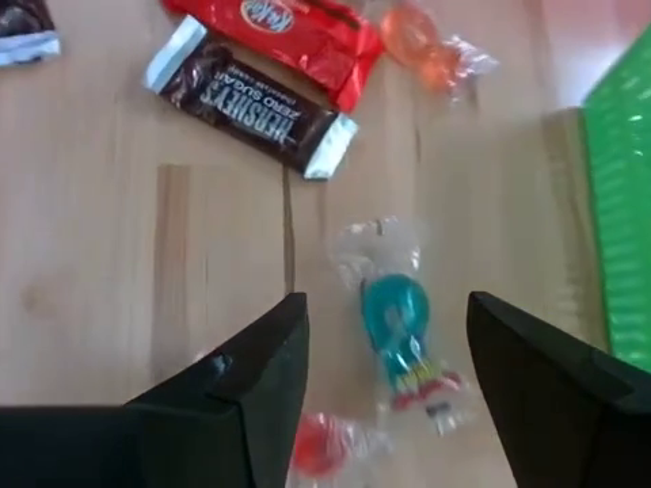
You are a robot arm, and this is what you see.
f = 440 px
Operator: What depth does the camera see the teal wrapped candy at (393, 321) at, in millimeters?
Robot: about 160 mm
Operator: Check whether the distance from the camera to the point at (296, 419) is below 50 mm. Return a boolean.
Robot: false
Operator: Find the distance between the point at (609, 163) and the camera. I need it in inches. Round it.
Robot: about 7 in
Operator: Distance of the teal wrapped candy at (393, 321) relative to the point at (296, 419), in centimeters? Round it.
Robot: about 8 cm
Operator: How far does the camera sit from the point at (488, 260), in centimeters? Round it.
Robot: about 18 cm
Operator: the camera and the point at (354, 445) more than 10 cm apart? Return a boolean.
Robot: true
